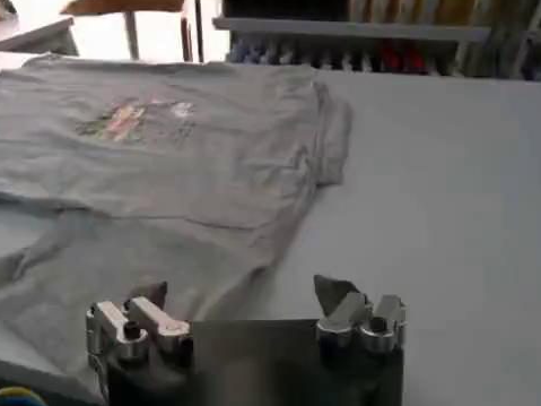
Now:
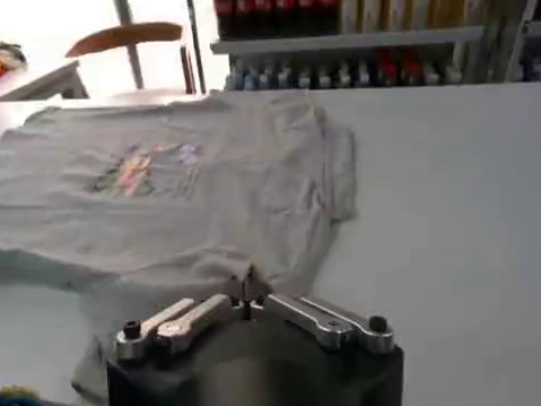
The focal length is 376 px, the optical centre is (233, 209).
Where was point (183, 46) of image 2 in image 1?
[184, 19]
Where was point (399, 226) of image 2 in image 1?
[393, 195]
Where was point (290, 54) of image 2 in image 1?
[294, 38]
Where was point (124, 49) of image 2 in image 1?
[122, 15]
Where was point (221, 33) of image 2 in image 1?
[225, 8]
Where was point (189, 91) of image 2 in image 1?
[186, 60]
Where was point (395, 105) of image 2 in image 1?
[398, 86]
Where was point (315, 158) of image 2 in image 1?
[313, 126]
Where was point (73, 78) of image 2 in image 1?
[66, 36]
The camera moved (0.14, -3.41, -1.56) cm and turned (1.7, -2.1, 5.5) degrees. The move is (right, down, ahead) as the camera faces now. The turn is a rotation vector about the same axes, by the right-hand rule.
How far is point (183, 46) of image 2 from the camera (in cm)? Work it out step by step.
Same point in image 1: (184, 19)
Lens distortion: small
With the camera's turn undone = (184, 19) rotated by (-1.7, 2.1, -5.5) degrees = (181, 38)
Shift in y = 38 - 46 = -8 px, too small to triangulate
Depth: about 149.0 cm
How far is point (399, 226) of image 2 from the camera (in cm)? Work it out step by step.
Same point in image 1: (393, 195)
Lens distortion: small
With the camera's turn undone = (393, 195) rotated by (-1.7, 2.1, -5.5) degrees = (408, 190)
Shift in y = 190 - 226 = -36 px
Pixels from centre = 190 - 209 = -19 px
Depth = (focal length * move down - pixels from centre * move ahead) / shift = (376 * (-3.41) - (-19) * (-1.56)) / (-36) = (-1282.16 - 29.64) / (-36) = -1311.8 / (-36) = 36.4 cm
